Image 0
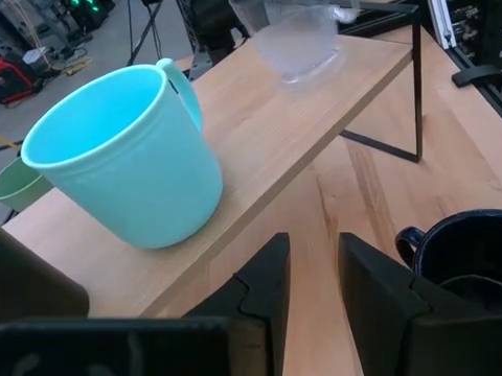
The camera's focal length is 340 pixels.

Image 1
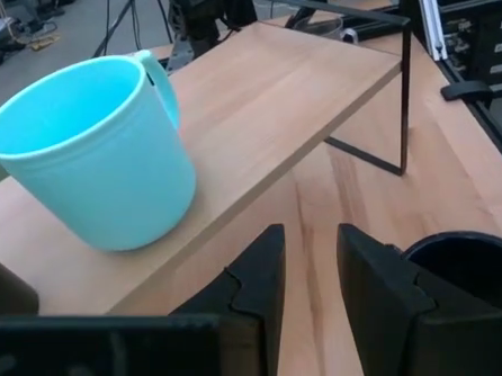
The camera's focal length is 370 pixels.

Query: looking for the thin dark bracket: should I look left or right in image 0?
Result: Right
